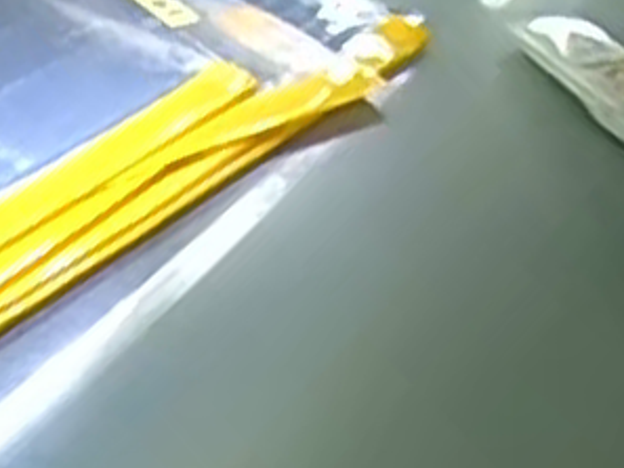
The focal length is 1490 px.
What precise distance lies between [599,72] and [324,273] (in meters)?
0.212

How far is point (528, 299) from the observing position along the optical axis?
0.882 m

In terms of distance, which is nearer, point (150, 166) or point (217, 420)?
point (150, 166)

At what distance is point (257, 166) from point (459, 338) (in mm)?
208

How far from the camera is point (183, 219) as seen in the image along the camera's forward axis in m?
0.737

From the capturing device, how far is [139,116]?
2.495ft

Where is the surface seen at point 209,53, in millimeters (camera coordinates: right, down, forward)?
(-59, -103, 846)

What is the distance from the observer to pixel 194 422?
38.89 inches

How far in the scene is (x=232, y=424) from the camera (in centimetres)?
98.3

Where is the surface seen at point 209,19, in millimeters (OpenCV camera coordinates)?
(-62, -130, 894)

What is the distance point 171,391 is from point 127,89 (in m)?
0.256

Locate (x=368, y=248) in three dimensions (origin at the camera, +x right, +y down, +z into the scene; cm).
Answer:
(3.4, 0.9, 91.7)

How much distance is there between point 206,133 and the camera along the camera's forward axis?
768mm

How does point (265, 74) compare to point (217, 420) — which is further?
point (217, 420)

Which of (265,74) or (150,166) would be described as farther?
(265,74)

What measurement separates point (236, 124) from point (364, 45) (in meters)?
0.140

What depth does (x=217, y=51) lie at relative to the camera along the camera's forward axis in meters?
0.856

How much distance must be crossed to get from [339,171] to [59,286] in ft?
0.859

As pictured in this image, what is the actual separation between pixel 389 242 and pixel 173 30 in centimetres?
18.3

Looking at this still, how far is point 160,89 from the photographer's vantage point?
80.9cm

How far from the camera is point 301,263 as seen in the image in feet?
3.075

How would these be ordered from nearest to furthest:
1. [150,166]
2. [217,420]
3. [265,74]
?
1. [150,166]
2. [265,74]
3. [217,420]

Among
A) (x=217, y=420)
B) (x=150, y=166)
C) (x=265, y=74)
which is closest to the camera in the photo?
(x=150, y=166)
